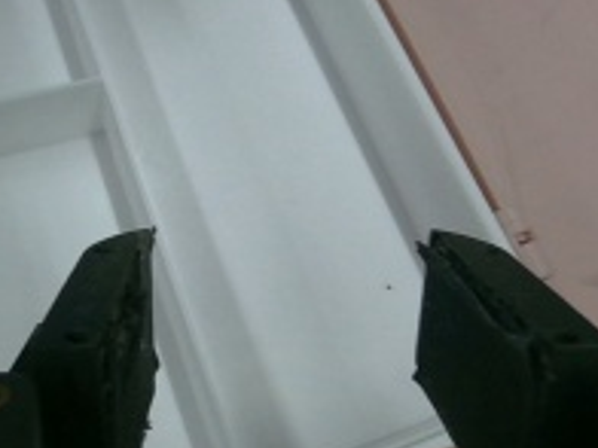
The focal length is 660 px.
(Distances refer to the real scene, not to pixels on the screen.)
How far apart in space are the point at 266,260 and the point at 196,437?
0.161 feet

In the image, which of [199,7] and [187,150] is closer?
[187,150]

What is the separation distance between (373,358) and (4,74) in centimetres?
12.9

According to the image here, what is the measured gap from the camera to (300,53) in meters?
0.206

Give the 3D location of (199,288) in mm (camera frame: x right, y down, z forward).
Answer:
(-26, 16, 168)

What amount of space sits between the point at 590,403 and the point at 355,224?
0.115 metres

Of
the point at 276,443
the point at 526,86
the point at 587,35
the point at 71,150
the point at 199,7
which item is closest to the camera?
the point at 276,443

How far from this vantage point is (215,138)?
188 millimetres

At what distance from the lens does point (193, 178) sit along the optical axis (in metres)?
0.181

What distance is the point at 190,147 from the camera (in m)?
0.185

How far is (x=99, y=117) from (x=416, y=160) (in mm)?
87

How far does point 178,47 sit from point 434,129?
80mm

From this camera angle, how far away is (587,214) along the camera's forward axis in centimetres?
22.2

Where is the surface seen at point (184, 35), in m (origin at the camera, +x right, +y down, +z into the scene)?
(-0.035, -0.058, 0.200)

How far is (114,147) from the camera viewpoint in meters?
0.177

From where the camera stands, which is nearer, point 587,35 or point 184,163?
point 184,163

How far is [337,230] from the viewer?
0.602ft

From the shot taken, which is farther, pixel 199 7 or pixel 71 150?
pixel 199 7

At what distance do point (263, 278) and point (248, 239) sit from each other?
0.012m

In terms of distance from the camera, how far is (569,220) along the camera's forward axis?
0.218 m

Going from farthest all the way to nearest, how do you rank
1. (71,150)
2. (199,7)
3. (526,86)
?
(526,86), (199,7), (71,150)

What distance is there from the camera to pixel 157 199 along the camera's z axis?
6.90 inches

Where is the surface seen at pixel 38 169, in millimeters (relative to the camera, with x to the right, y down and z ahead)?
(-70, -15, 172)
